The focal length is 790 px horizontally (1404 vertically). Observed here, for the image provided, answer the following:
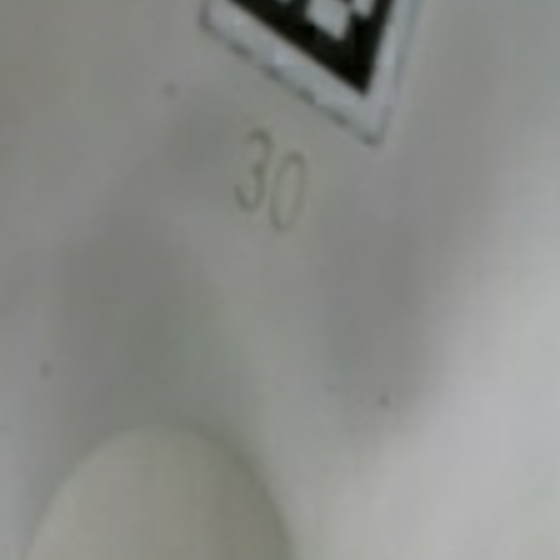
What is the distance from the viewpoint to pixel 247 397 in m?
0.107

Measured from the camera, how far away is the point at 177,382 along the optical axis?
10.5cm

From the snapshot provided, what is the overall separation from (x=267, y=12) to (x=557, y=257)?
4.4 centimetres

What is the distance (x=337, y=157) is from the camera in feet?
0.342

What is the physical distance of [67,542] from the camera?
0.094 metres

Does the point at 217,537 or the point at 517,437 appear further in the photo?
the point at 517,437

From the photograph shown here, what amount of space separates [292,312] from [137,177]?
0.076 feet

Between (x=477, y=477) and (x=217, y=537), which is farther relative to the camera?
(x=477, y=477)

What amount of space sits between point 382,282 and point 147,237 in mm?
32

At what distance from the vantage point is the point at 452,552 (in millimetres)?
116

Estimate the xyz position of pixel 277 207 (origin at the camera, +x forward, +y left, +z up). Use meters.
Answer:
(0.104, 0.000, 0.005)

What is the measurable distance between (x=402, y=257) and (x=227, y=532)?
3.2 cm

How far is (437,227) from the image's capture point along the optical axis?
0.355 feet

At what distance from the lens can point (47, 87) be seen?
0.096 meters

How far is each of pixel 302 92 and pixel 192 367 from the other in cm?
2.5

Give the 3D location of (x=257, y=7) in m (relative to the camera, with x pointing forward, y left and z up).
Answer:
(0.100, 0.003, 0.019)

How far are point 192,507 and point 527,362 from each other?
4.9cm

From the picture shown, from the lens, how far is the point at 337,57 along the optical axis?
4.03 inches

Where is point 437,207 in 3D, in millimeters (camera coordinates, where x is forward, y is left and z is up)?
(108, -21, 5)

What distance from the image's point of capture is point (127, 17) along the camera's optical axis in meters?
0.097
